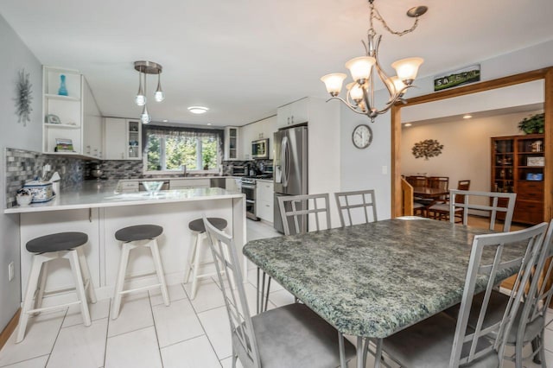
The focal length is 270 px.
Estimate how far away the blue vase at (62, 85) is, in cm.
279.1
